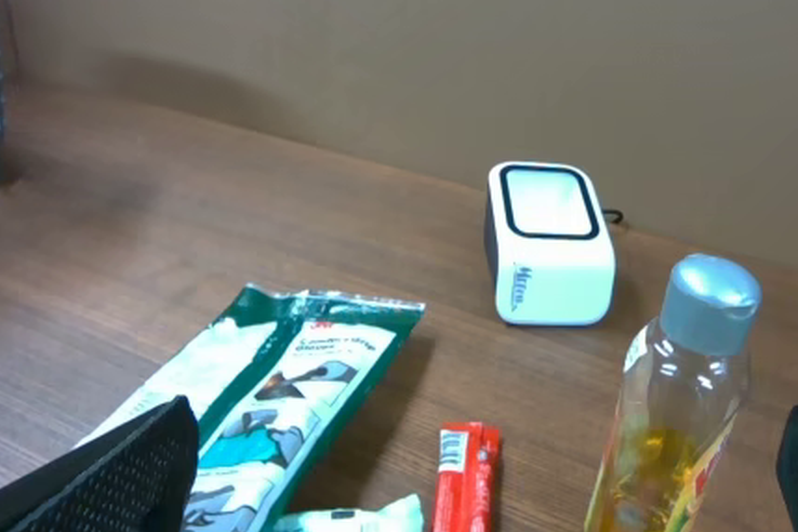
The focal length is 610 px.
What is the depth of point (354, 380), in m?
0.328
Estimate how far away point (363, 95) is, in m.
0.704
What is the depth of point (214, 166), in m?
0.661
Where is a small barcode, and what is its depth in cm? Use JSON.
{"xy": [454, 438], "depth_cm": 32.9}
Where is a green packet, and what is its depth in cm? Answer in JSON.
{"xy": [278, 372], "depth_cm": 34.1}
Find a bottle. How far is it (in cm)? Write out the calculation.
Pixel: (687, 374)
Edges: (620, 395), (732, 422)
Span in the image = sqrt((732 - 620)**2 + (422 - 395)**2) = 115 px
Real span ~ 3.9 cm
Distance = focal length * real span / span in the image = 610 * 3.9 / 115 = 20.7 cm
